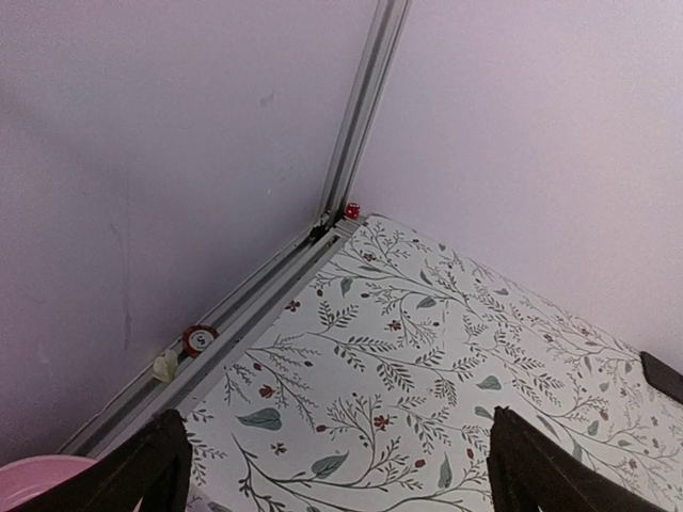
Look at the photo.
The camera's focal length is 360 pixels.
[request] i need the depth for pixel (608,136)
A) 89 cm
B) 56 cm
C) 143 cm
D) 35 cm
[reply] D
[request] If I'm looking through this camera, how far away is pixel (430,80)?
A) 139 cm
B) 76 cm
C) 41 cm
[reply] C
[request] Roughly how far is pixel (210,260) from pixel (430,80) in the actual scene?
A) 121 cm
B) 79 cm
C) 34 cm
D) 52 cm
[reply] C
[request] How far are pixel (461,21) and pixel (431,429) from each other?
A) 44 cm
B) 91 cm
C) 186 cm
D) 22 cm
[reply] A
[request] Looking at this photo, is pixel (431,429) farther from the camera than pixel (533,395)?
A) No
B) Yes
[reply] A
[request] Check: pixel (461,21) nearer than 64 cm to camera?
A) Yes
B) No
[reply] A
